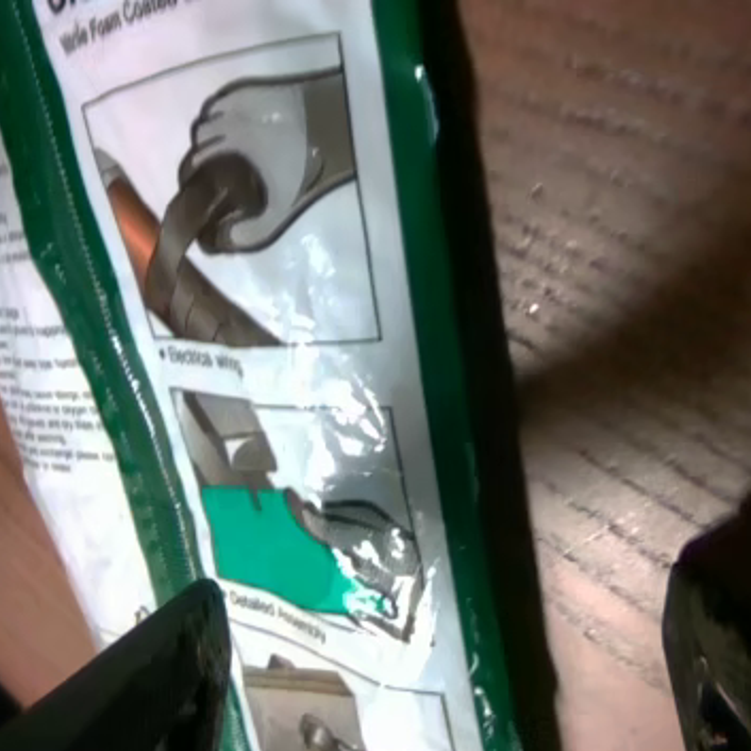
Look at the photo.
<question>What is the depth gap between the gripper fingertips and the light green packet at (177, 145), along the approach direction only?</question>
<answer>3.0 centimetres</answer>
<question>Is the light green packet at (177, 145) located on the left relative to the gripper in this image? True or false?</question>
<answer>True</answer>
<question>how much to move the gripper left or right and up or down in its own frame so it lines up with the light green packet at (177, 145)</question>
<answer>3.6 centimetres left and 6.1 centimetres up</answer>
